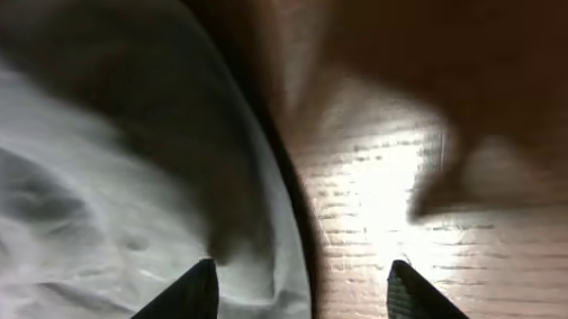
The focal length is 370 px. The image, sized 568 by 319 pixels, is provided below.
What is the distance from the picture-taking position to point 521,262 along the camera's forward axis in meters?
0.10

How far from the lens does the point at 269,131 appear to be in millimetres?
110

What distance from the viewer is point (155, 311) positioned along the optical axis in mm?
68

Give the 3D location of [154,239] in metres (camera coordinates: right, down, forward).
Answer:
(-0.048, 0.030, 0.139)

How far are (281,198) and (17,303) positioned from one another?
0.607 feet

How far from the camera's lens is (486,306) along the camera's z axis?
108mm

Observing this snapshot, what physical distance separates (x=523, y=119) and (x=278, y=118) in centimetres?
6.2

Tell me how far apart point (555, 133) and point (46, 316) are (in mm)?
245

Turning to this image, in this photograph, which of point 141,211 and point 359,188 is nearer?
point 359,188

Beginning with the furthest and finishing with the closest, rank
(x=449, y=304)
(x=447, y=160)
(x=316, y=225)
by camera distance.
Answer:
1. (x=316, y=225)
2. (x=447, y=160)
3. (x=449, y=304)

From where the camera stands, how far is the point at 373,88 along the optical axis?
9.1cm

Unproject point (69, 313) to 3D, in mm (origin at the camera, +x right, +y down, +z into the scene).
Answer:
(-111, 80, 195)

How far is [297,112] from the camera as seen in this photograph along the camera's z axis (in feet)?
0.34

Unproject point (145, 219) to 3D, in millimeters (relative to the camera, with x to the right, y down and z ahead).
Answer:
(-50, 22, 136)

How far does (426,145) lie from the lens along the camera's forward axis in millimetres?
92

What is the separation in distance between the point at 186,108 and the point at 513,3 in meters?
0.09

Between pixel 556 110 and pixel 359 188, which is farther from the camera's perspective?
pixel 359 188

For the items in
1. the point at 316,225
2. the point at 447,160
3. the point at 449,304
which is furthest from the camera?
the point at 316,225

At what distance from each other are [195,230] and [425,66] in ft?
0.30

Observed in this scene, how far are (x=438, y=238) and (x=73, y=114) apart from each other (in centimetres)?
12.1

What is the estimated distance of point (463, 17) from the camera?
76 mm

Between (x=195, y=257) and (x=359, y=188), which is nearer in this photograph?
(x=359, y=188)

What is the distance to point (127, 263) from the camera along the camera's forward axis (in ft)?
0.50
